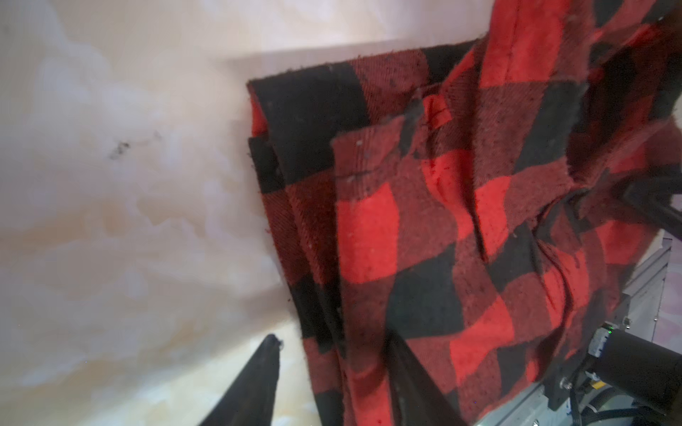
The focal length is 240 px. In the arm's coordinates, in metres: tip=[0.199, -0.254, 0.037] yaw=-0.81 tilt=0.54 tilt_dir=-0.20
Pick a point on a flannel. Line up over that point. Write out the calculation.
Flannel: pixel (444, 163)
Where the gripper would land: (313, 324)
Offset right in the picture: about 0.049 m
Offset up in the picture: about 0.068 m
Picture right, in the arm's axes = (cos(yaw), sin(yaw)) = (cos(-0.81), sin(-0.81)) = (0.689, -0.724)
Picture up, in the arm's axes = (-sin(yaw), cos(yaw)) = (0.724, 0.689)
Move = offset right * picture right + offset up * picture up = 0.049 * (0.689, -0.724) + 0.068 * (0.724, 0.689) = (0.083, 0.011) m
New position = tip + move = (0.199, -0.254) + (0.083, 0.011) = (0.282, -0.243) m
Distance to move = sqrt(0.083^2 + 0.011^2) = 0.084 m
Lined up before the move (within 0.02 m)? 0.084 >= 0.02, so no
